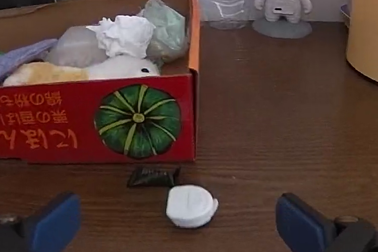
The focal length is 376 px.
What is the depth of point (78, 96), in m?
0.239
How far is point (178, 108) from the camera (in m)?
0.246
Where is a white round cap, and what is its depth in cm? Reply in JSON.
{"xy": [191, 206], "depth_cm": 22.1}
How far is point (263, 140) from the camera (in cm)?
29.0
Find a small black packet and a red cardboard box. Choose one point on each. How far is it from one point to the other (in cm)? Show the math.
Small black packet: at (153, 176), depth ≈ 25.2 cm
Red cardboard box: at (16, 129), depth ≈ 25.7 cm
Offset in the image plane ≈ 10.6 cm
Depth offset = 25.7 - 25.2 = 0.5 cm
Straight-line distance = √(offset in the image plane² + depth offset²) = √(10.6² + 0.5²) = 10.6 cm
